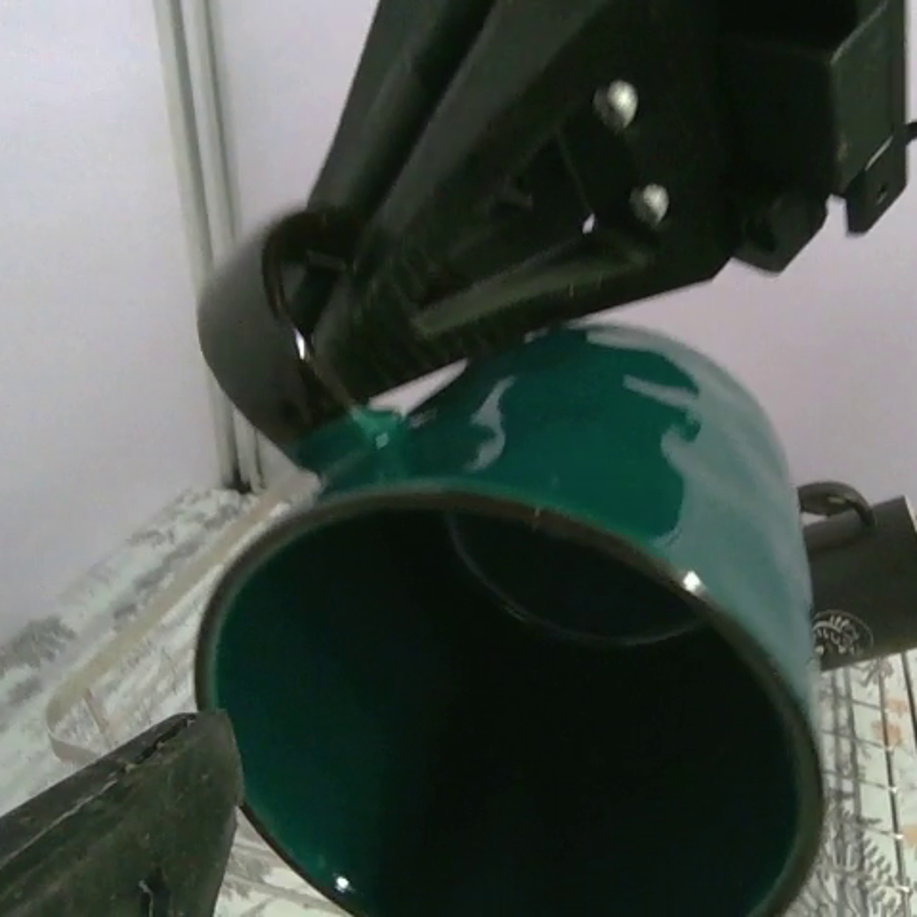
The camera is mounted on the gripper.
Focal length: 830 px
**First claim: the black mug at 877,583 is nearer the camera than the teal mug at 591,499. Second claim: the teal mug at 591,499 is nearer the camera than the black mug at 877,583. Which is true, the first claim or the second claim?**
the second claim

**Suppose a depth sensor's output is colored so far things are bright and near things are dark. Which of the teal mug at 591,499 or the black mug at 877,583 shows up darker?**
the teal mug

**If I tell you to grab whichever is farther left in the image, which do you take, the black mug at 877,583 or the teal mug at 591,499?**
the teal mug

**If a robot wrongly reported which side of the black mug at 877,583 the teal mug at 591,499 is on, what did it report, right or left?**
right

